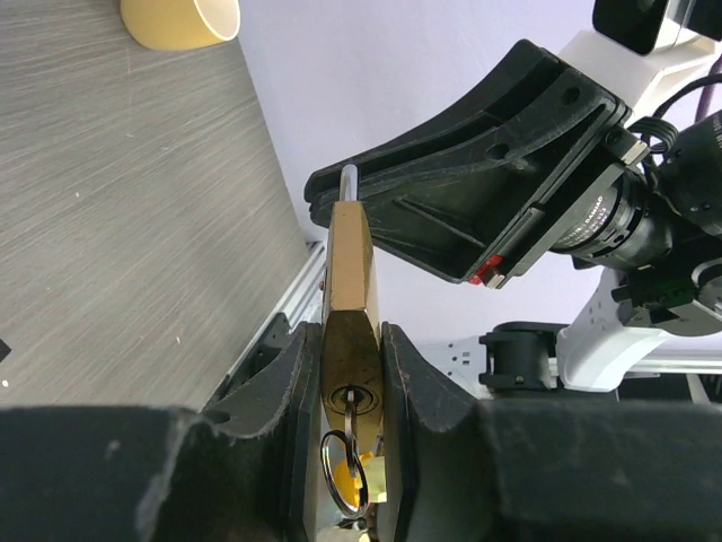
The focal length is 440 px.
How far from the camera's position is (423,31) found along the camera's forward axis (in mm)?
639

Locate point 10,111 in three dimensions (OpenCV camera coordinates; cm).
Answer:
(-28.8, -13.3, 35.9)

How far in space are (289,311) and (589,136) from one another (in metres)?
0.638

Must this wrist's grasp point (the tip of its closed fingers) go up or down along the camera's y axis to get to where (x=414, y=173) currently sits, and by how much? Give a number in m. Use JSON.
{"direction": "up", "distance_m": 0.060}

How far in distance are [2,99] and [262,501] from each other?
438 mm

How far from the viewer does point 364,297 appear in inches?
4.58

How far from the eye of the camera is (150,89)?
0.498 metres

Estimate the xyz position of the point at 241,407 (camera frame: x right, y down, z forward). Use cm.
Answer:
(-2.1, 2.3, 7.6)

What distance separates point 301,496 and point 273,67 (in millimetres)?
751

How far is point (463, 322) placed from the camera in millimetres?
902

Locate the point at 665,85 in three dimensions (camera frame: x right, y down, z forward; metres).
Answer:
(0.126, -0.078, 0.182)

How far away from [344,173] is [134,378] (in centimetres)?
38.9

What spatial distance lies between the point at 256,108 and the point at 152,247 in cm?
31.8

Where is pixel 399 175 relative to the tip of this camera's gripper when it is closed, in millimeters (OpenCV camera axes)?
(19, -59, 36)

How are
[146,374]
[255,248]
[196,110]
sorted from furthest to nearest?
[255,248], [196,110], [146,374]

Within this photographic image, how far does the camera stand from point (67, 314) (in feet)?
1.295

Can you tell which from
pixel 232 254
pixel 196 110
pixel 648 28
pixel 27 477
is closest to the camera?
pixel 27 477

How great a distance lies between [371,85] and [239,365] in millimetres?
473

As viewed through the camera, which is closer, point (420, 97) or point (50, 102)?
point (50, 102)

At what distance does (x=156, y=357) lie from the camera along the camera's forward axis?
48.8 centimetres

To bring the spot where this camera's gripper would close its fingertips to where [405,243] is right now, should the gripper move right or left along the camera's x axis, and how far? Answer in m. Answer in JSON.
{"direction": "right", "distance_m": 0.024}

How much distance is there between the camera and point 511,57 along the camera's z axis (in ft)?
0.610

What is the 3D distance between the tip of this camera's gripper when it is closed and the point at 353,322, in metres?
0.034

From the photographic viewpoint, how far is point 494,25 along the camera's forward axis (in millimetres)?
611

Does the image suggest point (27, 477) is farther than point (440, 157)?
No

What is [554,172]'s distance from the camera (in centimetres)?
17.8

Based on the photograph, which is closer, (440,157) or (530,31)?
(440,157)
